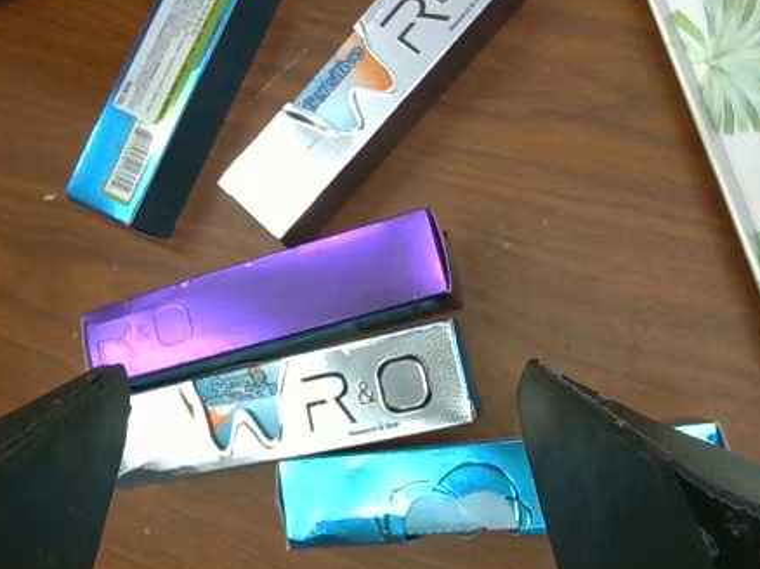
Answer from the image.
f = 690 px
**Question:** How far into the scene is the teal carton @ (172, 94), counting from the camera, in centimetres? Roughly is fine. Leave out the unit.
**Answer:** 36

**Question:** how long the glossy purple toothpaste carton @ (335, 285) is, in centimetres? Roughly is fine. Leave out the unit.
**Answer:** 19

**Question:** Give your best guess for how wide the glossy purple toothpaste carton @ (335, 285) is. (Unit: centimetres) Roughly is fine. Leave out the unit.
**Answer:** 5

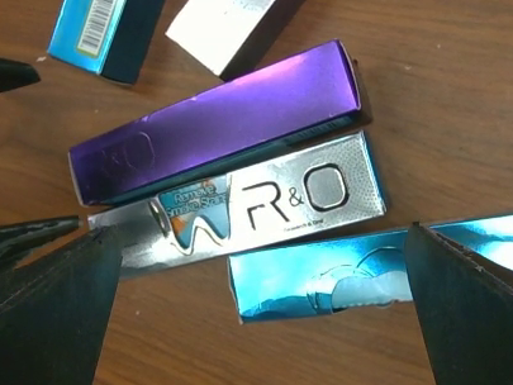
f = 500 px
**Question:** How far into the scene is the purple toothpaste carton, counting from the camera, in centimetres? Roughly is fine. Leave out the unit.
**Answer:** 28

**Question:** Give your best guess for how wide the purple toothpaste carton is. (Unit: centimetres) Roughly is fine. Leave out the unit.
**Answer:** 5

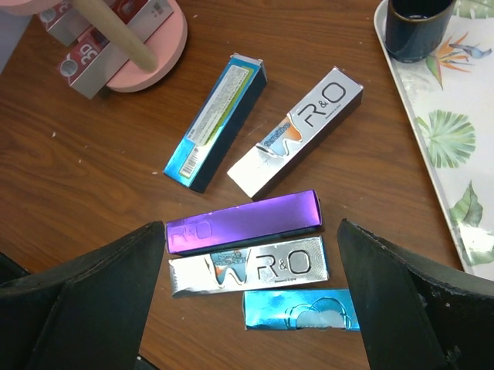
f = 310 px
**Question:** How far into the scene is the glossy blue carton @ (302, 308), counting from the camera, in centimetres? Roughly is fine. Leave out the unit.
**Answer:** 31

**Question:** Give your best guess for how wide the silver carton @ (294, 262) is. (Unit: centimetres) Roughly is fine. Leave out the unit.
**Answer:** 5

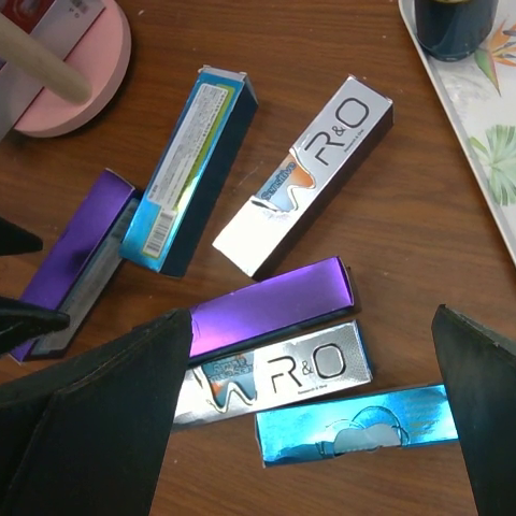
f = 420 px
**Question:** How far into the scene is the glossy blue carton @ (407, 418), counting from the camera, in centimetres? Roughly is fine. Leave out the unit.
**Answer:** 30

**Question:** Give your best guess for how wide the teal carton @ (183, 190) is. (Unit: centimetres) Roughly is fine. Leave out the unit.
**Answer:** 6

